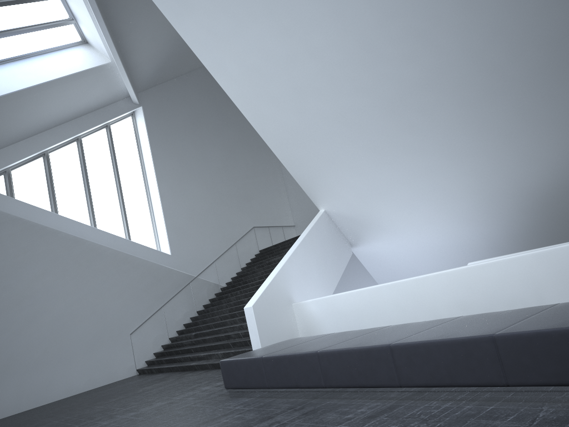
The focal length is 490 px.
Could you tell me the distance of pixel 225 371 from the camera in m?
7.50

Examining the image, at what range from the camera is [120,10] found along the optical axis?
47.2ft

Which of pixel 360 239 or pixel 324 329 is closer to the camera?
pixel 324 329

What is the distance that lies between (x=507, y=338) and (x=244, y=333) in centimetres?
924

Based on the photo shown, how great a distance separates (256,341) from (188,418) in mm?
3839

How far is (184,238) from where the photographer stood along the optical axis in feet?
61.5

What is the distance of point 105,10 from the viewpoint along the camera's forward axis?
541 inches

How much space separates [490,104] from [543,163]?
1.84m

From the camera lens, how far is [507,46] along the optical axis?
7.96 m

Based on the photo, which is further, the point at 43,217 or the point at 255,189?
the point at 255,189

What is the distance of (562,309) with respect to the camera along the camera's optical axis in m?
4.66

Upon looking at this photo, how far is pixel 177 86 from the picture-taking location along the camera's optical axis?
2092 cm

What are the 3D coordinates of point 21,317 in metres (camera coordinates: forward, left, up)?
(13.14, 7.02, -2.76)

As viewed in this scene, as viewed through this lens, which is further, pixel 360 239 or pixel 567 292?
pixel 360 239

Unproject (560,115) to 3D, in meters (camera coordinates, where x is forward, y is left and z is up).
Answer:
(8.66, -4.85, 1.72)

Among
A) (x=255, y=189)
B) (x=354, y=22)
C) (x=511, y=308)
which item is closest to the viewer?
(x=511, y=308)

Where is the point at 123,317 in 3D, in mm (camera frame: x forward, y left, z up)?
(15624, 5118, -3286)

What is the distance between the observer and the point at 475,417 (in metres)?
3.97

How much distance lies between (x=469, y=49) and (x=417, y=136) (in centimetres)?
275

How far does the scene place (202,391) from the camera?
8.84m

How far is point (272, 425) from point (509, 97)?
6.98m

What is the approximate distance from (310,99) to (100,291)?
352 inches

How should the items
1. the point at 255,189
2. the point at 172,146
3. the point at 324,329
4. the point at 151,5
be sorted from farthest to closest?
the point at 255,189 > the point at 172,146 > the point at 151,5 > the point at 324,329
